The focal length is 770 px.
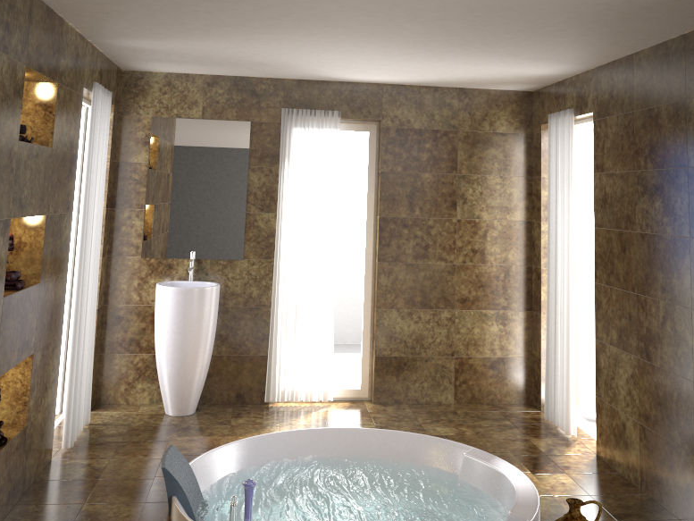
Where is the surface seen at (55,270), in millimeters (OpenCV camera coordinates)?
(-1655, 43, 4561)

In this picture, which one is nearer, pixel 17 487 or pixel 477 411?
pixel 17 487

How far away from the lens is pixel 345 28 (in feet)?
13.5

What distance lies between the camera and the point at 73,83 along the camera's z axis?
14.8 feet

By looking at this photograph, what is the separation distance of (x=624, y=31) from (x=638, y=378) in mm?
2006

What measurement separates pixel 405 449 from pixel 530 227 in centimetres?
233

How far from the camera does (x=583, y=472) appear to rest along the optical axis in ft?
16.3

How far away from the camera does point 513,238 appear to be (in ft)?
20.9

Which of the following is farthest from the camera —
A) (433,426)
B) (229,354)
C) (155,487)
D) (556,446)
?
(229,354)

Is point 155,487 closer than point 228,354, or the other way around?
point 155,487

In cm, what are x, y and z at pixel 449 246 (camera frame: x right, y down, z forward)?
(82, -12, 631)

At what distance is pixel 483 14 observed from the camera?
12.0ft

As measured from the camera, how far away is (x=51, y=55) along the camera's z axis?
13.1 feet

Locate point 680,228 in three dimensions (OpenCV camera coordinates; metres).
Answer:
(1.76, -0.17, 4.10)

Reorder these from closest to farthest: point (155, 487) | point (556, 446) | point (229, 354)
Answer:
point (155, 487) < point (556, 446) < point (229, 354)

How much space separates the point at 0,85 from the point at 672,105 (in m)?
3.37

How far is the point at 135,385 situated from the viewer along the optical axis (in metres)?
6.14

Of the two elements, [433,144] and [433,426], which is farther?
[433,144]

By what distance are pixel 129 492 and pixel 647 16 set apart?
362 centimetres

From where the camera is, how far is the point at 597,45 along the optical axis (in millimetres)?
4307

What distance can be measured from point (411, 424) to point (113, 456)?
202cm

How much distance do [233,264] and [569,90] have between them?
9.41ft

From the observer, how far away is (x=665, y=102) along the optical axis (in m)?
4.16
